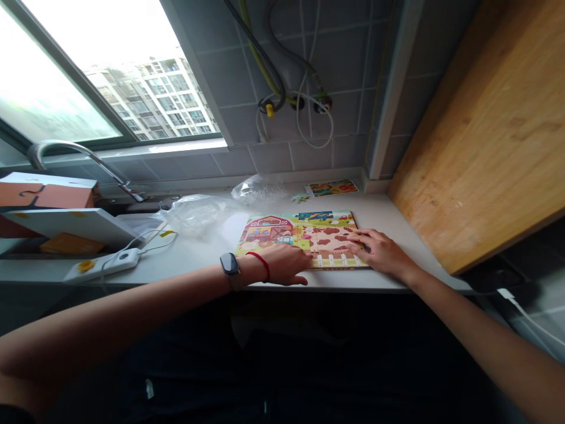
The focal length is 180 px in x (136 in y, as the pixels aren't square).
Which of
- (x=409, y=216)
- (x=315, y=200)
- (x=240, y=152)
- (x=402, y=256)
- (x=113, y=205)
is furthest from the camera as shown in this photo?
(x=113, y=205)

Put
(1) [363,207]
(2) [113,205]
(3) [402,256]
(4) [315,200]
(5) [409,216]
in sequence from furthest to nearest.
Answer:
(2) [113,205]
(4) [315,200]
(1) [363,207]
(5) [409,216]
(3) [402,256]

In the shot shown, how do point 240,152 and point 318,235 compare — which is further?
point 240,152

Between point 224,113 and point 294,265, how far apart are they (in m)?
0.619

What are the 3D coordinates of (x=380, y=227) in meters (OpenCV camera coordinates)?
(0.257, 0.054, 0.468)

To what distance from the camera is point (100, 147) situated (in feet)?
2.681

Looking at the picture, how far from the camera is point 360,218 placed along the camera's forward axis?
511 millimetres

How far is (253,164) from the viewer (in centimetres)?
72.3

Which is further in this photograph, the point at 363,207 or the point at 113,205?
the point at 113,205

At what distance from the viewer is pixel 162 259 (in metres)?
0.542

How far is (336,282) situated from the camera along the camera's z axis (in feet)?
1.198

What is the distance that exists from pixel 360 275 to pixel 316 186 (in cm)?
44.6

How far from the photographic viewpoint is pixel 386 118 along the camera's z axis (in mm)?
422

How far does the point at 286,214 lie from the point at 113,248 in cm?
59.7

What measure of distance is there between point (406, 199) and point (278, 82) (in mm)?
519

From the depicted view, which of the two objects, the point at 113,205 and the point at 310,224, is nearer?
the point at 310,224

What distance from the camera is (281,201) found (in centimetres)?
66.3

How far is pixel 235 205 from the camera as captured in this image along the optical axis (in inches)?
25.84

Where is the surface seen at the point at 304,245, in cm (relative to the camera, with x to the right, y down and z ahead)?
(5.5, 10.8, 45.5)

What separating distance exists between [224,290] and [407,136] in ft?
1.943

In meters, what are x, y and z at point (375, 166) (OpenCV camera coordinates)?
(0.288, -0.188, 0.544)

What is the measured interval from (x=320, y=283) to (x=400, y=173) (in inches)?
17.45

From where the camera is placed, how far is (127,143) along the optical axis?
2.606ft
